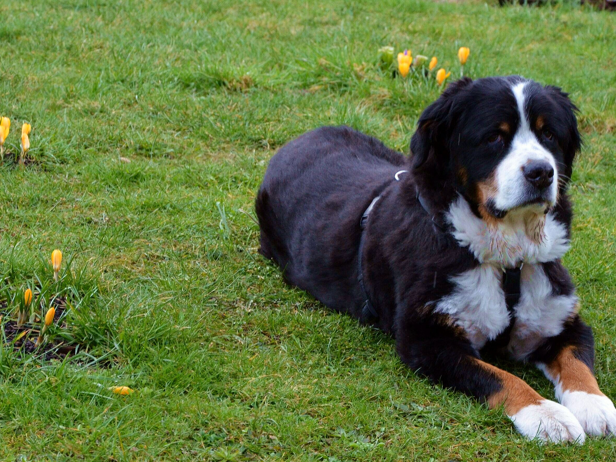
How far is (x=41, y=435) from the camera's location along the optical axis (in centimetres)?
570

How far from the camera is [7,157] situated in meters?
11.1

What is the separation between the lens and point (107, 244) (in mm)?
9314

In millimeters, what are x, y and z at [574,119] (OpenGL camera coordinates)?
(1314, 548, -7465)

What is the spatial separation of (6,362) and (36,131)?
5.81m

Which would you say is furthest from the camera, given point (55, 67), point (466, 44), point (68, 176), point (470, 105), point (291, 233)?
point (466, 44)

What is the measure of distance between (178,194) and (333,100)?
3.53 metres

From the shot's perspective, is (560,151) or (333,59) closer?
(560,151)

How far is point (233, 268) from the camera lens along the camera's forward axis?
30.3ft

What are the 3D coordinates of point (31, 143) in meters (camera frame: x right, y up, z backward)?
(-2.09, 0.66, -11.39)

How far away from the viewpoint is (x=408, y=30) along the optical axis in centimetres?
1808

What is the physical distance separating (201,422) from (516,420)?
1.31 meters

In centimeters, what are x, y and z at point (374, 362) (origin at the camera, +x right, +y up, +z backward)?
(33, -65, -738)

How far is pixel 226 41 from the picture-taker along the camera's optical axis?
54.1ft

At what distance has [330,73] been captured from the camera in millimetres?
14879

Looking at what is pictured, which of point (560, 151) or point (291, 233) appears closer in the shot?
point (560, 151)

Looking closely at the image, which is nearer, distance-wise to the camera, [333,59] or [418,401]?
[418,401]

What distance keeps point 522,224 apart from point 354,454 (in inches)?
67.1

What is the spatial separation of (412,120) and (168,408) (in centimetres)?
805

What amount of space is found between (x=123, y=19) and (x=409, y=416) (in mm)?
11424

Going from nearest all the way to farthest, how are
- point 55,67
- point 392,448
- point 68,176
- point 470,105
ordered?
point 392,448 → point 470,105 → point 68,176 → point 55,67

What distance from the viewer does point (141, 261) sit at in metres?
9.06

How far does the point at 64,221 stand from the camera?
9849mm
